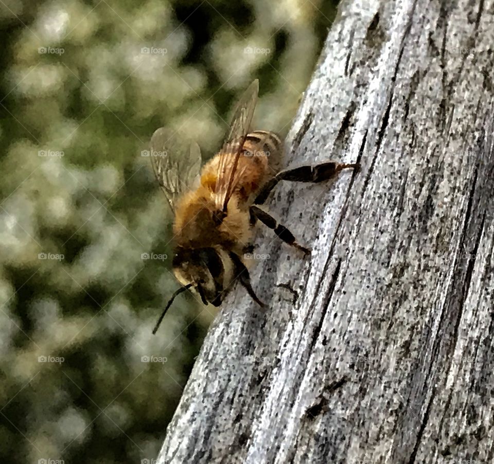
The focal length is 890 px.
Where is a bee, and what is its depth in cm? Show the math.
Location: (224, 202)
Endpoints: (154, 332), (257, 81)
Span in the image = sqrt((257 - 154)^2 + (332 - 81)^2) = 271 px
Actual span ≈ 1.6 cm
Depth = focal length * actual span / span in the image = 890 * 1.6 / 271 = 5.3 cm
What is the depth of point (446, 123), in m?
0.042
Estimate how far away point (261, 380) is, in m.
0.041
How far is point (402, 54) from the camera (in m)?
0.043
